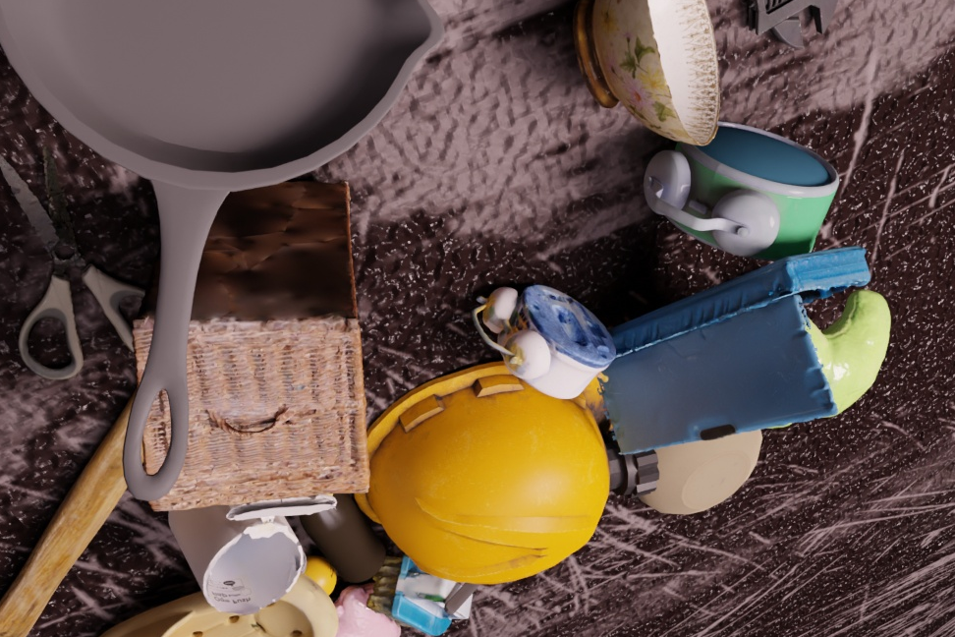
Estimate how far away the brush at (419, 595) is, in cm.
84.2
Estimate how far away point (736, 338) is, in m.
0.646
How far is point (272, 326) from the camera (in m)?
0.470
